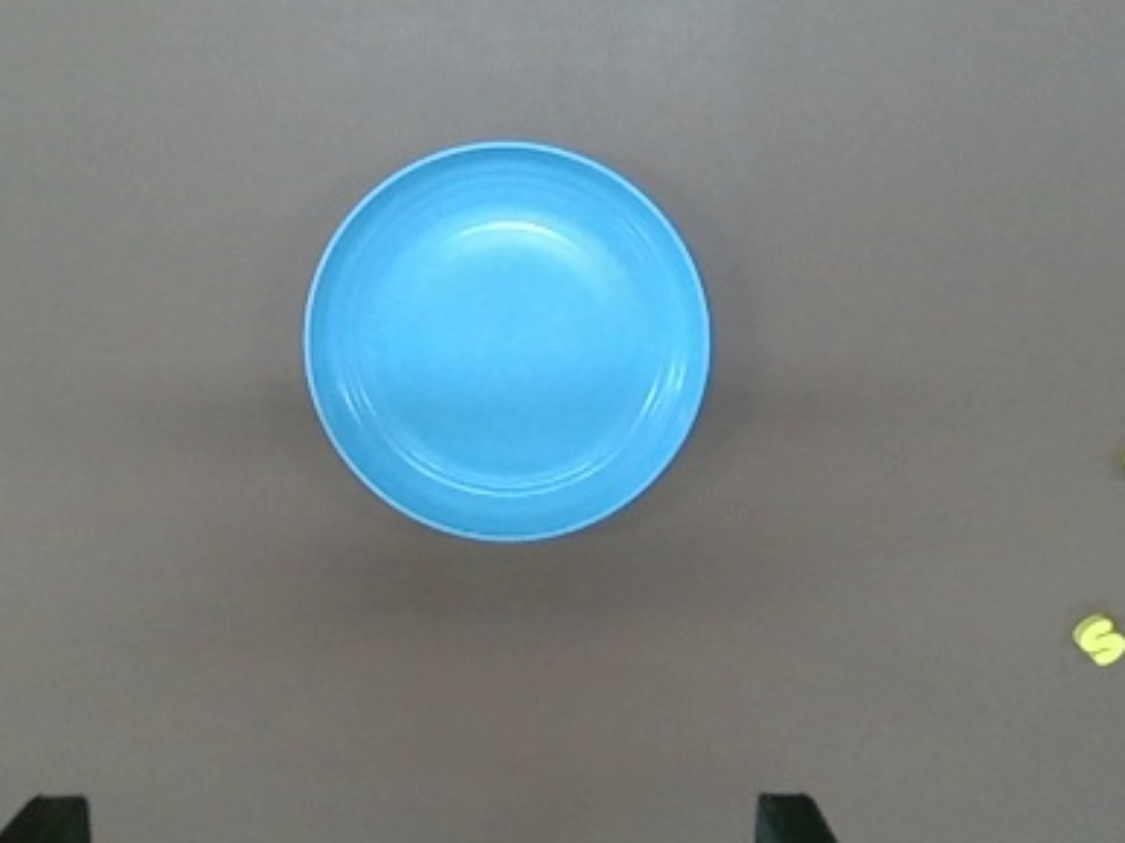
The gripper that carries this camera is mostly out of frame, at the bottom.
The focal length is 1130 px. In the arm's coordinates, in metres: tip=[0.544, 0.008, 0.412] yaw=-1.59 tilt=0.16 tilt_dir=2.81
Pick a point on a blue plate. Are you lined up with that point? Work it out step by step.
Blue plate: at (504, 300)
Going straight down, the gripper lands at: (515, 323)
Offset right in the picture ≈ -0.005 m
Offset up in the picture ≈ 0.011 m
Picture right, in the arm's axes = (cos(yaw), sin(yaw)) = (cos(-1.59), sin(-1.59)) = (-0.019, -1.000)
Picture up, in the arm's axes = (-sin(yaw), cos(yaw)) = (1.000, -0.019)
Move = offset right · picture right + offset up · picture up = -0.005 · (-0.019, -1.000) + 0.011 · (1.000, -0.019) = (0.011, 0.005) m
New position = tip + move = (0.544, 0.008) + (0.011, 0.005) = (0.555, 0.013) m
Distance to move = √(0.011² + 0.005²) = 0.012 m
Lined up (within 0.02 m)? 0.012 < 0.02, so yes
